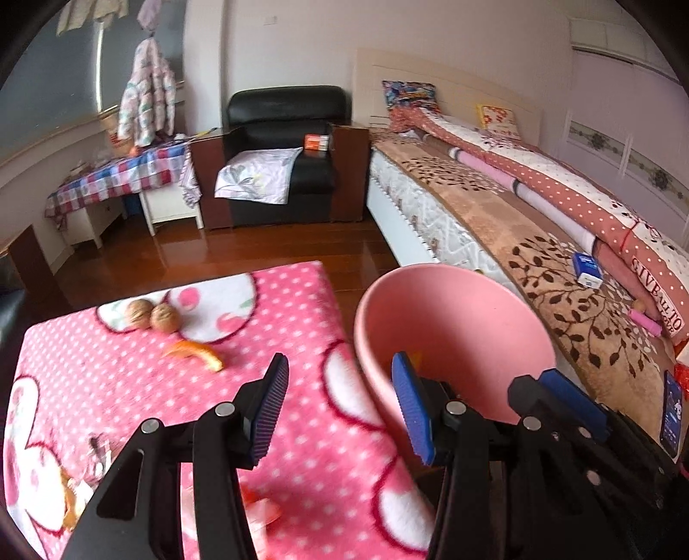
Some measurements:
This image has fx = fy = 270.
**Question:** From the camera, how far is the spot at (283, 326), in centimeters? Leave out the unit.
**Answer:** 27.3

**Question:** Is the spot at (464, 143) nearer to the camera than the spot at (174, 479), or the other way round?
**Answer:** spot at (174, 479)

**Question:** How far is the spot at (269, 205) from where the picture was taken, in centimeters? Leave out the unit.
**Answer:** 131.4

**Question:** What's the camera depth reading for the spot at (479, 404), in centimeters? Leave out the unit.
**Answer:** 33.0

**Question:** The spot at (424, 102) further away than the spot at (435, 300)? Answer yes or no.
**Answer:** Yes

